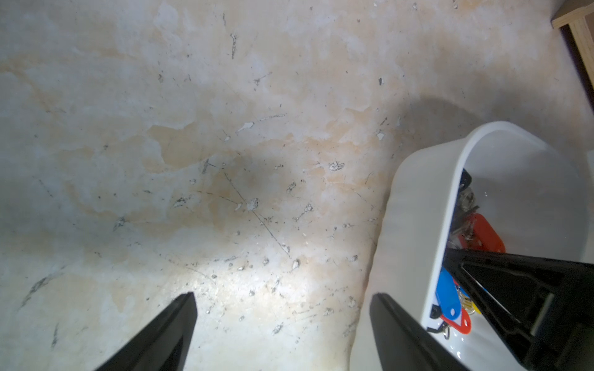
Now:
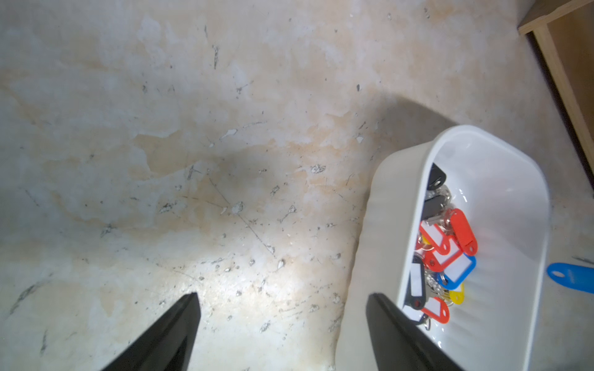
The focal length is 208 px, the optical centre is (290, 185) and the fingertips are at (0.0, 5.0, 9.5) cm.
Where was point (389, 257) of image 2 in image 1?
[411, 262]
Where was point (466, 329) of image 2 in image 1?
[490, 341]
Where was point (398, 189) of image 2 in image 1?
[424, 190]
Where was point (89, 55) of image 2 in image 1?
[105, 41]
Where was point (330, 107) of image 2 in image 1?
[350, 102]
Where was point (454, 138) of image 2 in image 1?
[487, 136]
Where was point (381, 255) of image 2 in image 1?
[403, 260]
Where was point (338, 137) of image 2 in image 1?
[358, 133]
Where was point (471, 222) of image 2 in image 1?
[496, 229]
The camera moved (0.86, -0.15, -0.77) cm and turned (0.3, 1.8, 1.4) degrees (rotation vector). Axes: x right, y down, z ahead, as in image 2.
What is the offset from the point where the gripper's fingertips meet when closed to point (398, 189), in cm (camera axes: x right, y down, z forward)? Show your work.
In image 1: (424, 190)
Lens distortion: small
Corrected for the turn = (424, 190) rotated by (-0.3, -1.8, -1.4) degrees = (415, 188)
Disparity in x = 415 - 398 = 17 px
Pixels from centre = 415 - 290 = 125 px
Depth = (focal length * move right - pixels from centre * move ahead) / disparity = (208 * 0.86 - 125 * (-0.77)) / 17 = (178.88 - (-96.25)) / 17 = 275.13 / 17 = 16.2 cm
Right of the camera = (x - centre x) * depth / focal length = (398 - 290) * 16.2 / 208 = 8.4 cm
Down from the camera = (y - centre y) * depth / focal length = (189 - 185) * 16.2 / 208 = 0.3 cm
Offset = (right, down, depth) - fingertips = (8.4, 0.3, 16.2) - (0.0, 5.0, 9.5) = (8.4, -4.7, 6.7) cm
Between the fingers? no
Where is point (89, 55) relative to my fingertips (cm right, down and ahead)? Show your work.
In image 1: (105, 41)
Lens distortion: small, but non-square pixels can throw off triangulation
Depth by eye: about 13.4 cm
Right of the camera: about -13.0 cm
Down from the camera: about -7.9 cm
Offset = (right, down, depth) - fingertips = (-13.0, -7.9, 13.4) - (0.0, 5.0, 9.5) = (-13.0, -12.9, 3.9) cm
Between the fingers? no
